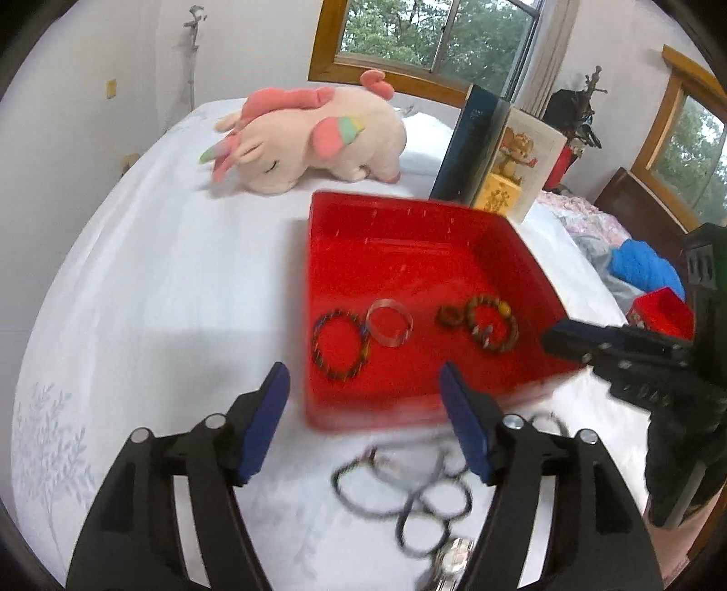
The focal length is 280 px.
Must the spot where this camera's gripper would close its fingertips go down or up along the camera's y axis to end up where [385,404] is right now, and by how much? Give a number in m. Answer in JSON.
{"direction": "down", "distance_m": 0.024}

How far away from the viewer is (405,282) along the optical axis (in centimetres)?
30.9

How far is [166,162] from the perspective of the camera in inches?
16.47

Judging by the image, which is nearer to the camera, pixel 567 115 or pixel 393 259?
pixel 393 259

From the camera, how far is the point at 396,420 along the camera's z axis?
178 millimetres

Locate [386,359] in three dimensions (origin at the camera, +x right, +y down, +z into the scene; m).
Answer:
(0.019, 0.053, 0.244)

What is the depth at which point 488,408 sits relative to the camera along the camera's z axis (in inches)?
3.20

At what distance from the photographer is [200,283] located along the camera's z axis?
25.6 cm

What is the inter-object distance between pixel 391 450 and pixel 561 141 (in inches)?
20.84

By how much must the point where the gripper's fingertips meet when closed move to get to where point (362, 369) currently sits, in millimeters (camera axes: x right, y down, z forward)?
(-2, 25, 102)

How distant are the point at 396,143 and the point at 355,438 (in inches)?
16.02

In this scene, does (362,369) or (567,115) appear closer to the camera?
(362,369)

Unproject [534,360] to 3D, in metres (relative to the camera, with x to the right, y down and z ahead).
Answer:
(0.189, 0.068, 0.264)

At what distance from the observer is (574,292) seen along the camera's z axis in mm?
372

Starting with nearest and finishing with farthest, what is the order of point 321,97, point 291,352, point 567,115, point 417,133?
point 291,352 → point 321,97 → point 417,133 → point 567,115

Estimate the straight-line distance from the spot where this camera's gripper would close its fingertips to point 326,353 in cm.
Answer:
11.1

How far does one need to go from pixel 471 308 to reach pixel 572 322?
0.127 m

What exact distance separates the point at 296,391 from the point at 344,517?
10.7 cm

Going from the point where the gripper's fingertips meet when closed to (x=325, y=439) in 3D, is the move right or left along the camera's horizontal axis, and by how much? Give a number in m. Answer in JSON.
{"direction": "left", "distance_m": 0.029}

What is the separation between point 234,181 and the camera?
1.268ft

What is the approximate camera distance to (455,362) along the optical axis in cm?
25.4

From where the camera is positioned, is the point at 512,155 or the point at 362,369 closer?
the point at 362,369

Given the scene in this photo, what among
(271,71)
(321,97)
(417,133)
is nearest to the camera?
(321,97)

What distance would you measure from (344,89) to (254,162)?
178mm

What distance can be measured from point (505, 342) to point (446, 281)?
100 millimetres

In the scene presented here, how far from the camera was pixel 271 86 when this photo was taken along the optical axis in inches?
48.75

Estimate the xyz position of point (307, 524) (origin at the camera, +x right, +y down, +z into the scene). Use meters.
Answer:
(-0.040, 0.158, 0.146)
